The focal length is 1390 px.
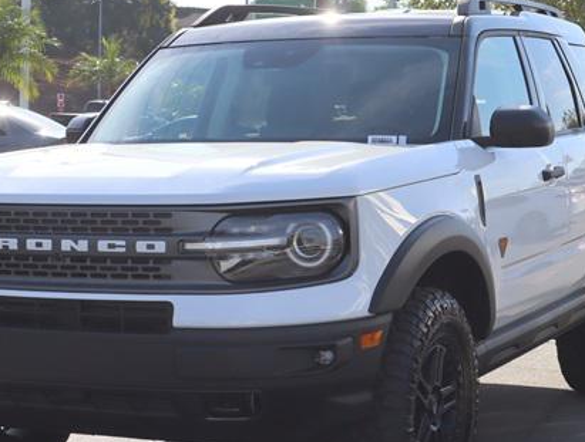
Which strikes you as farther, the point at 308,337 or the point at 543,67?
the point at 543,67

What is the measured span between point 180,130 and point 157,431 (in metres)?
1.70

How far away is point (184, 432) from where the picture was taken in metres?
4.35

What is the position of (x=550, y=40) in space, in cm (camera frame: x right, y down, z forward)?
(125, -88, 682)

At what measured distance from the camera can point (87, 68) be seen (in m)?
70.2

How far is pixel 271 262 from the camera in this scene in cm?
427

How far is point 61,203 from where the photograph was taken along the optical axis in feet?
14.4

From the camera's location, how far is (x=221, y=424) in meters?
4.29

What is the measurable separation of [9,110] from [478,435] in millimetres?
12489

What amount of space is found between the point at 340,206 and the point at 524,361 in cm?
418

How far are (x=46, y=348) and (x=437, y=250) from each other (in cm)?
138

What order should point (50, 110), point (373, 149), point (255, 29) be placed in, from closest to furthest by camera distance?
point (373, 149), point (255, 29), point (50, 110)

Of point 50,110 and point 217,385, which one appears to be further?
point 50,110

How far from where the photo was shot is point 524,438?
6261 millimetres

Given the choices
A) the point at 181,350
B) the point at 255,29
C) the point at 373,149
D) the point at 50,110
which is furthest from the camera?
the point at 50,110

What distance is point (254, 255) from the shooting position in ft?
14.0

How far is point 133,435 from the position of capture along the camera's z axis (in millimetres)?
4457

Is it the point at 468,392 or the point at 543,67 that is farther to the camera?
the point at 543,67

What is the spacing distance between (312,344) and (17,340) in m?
0.93

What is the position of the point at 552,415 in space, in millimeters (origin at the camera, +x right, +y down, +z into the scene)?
(1262, 945, 6750)

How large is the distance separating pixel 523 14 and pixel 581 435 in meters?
1.99

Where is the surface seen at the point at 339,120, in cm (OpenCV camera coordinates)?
(18, -39, 545)

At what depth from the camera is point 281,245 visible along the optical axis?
4.26m
